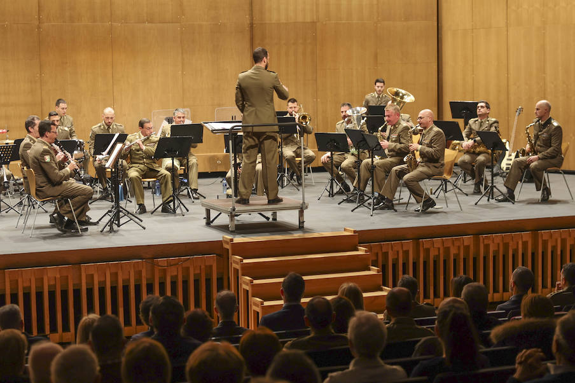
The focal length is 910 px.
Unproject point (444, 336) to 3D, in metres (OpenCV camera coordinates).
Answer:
(0.63, 0.58, 3.68)

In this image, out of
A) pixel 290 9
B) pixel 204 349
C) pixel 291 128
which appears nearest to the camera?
pixel 204 349

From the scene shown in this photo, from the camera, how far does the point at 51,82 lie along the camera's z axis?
43.9ft

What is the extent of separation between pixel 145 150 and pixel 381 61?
5.45 m

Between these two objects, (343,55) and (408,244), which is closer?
(408,244)

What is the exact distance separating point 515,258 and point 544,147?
1982 mm

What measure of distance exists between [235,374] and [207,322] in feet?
6.12

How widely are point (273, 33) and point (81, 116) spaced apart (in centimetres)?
326

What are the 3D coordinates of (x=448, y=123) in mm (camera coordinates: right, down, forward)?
(1965, -837, 11270)

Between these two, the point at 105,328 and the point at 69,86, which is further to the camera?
the point at 69,86

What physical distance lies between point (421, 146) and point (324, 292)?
108 inches

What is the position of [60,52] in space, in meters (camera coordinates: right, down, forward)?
(-3.35, -2.05, 13.42)

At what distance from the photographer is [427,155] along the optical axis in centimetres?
970

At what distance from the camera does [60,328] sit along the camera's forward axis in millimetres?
7284

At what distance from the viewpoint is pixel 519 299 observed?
18.7 feet

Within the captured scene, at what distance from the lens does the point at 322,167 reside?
14693 mm

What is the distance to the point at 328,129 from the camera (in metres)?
14.6

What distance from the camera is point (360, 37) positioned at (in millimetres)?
14676

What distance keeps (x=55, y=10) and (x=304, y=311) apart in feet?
29.8

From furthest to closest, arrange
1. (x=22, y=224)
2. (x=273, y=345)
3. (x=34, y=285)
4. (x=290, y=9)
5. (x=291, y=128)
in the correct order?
(x=290, y=9), (x=291, y=128), (x=22, y=224), (x=34, y=285), (x=273, y=345)

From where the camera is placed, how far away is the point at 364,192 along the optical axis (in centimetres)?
1036

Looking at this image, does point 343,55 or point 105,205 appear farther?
point 343,55

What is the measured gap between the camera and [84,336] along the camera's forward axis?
13.7 ft
